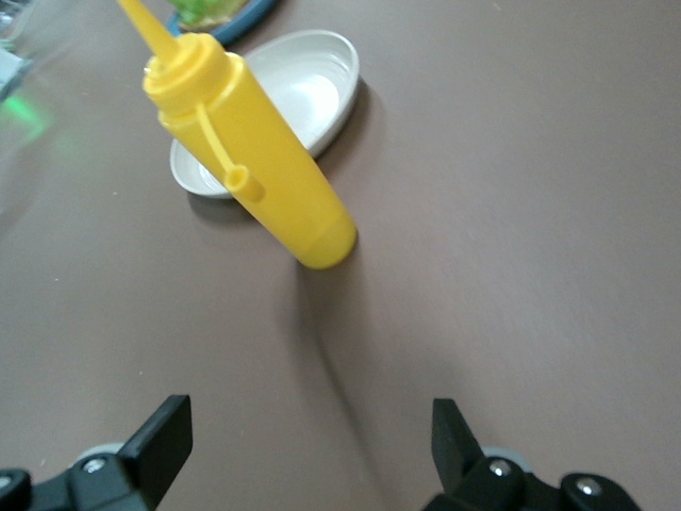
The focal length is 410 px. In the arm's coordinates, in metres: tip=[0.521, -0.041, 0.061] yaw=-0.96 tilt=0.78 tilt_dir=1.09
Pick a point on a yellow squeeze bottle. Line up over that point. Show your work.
Yellow squeeze bottle: pixel (214, 105)
Where the gripper would land: (374, 431)
Gap right in the image ≈ -0.015 m
Gap up in the image ≈ 0.112 m
Image right, in the arm's axes = (cos(yaw), sin(yaw)) = (cos(-0.96), sin(-0.96)) = (0.574, -0.819)
Image up, in the arm's axes = (-sin(yaw), cos(yaw)) = (0.819, 0.574)
Move = gap right * image right + gap up * image up = -0.015 * (0.574, -0.819) + 0.112 * (0.819, 0.574) = (0.083, 0.077) m
Goal = tip + move = (0.521, -0.041) + (0.083, 0.077) = (0.604, 0.036) m
Distance to move = sqrt(0.083^2 + 0.077^2) = 0.113 m
Already lined up (within 0.02 m)? 0.113 >= 0.02, so no
